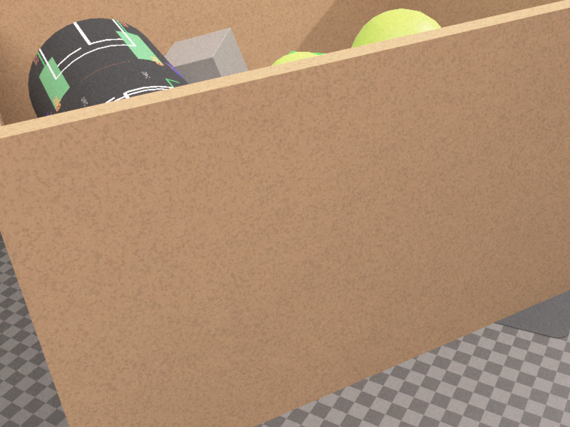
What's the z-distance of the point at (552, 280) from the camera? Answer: Estimated at 474 mm.
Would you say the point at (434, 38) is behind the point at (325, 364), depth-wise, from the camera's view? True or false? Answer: False.
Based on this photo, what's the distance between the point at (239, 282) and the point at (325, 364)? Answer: roughly 98 mm
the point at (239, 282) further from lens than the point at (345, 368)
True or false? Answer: False.
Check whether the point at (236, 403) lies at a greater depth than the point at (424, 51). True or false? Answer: True.
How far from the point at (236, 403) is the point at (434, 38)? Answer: 233 mm
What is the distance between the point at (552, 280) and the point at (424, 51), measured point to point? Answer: Somewhere around 234 mm.
